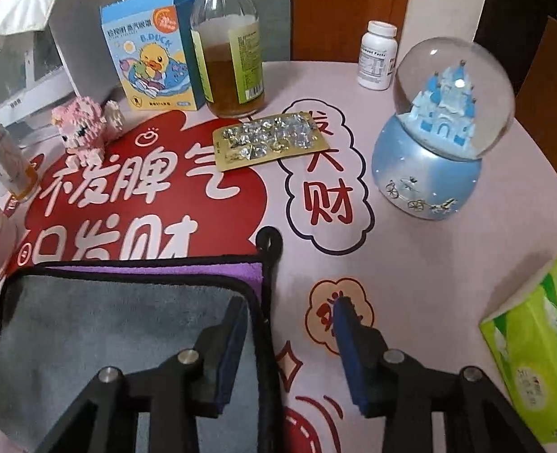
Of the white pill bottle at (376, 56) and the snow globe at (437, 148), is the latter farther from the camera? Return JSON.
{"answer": false}
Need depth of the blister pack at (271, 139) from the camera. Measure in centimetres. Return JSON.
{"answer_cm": 28.0}
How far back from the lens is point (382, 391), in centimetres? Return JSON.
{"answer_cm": 6.6}
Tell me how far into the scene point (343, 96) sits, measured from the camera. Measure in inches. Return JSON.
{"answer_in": 13.5}
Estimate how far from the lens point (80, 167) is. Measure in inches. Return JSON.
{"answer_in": 11.4}
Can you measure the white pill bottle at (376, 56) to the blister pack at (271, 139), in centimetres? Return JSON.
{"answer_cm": 20.1}
